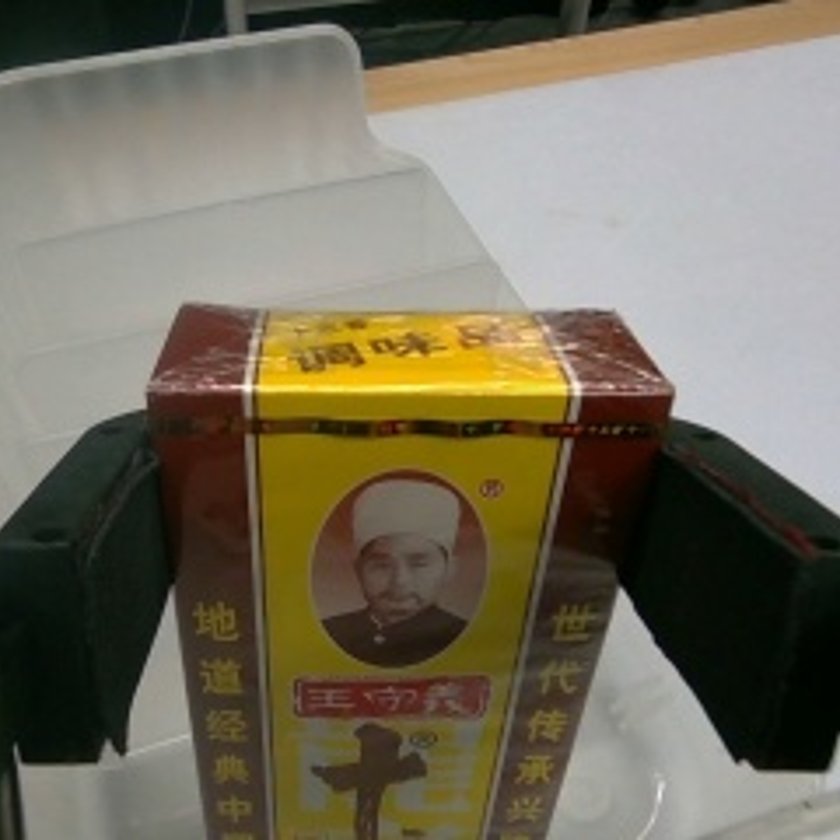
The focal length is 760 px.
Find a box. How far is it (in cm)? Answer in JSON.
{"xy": [407, 453], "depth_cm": 8.2}
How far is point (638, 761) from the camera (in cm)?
17.7
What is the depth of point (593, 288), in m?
0.290
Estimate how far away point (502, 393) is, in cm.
7.9
